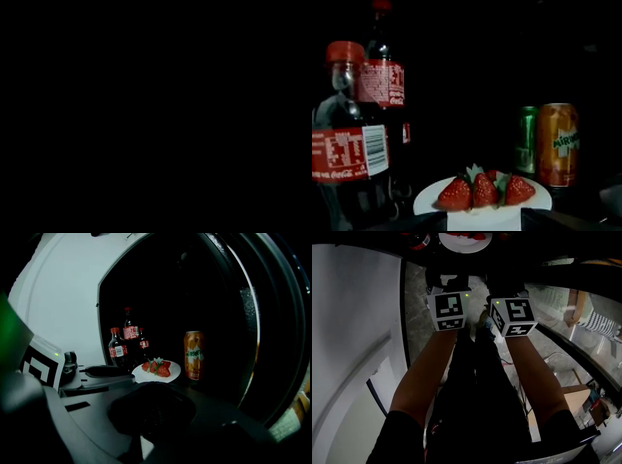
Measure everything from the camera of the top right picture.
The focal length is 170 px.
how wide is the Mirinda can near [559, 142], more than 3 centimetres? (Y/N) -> Y
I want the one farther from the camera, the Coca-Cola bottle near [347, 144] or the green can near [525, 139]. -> green can
